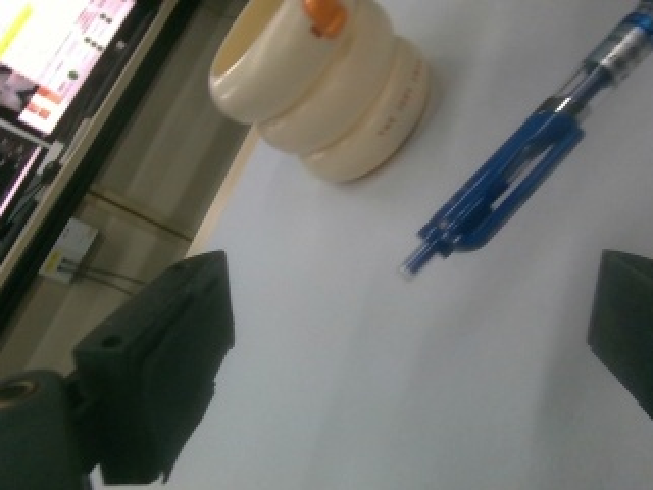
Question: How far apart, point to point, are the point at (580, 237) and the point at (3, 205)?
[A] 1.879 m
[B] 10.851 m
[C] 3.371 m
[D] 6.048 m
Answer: A

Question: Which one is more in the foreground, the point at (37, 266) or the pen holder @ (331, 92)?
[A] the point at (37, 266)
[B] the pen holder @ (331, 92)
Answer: B

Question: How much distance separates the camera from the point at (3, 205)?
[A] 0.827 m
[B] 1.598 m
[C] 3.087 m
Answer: B

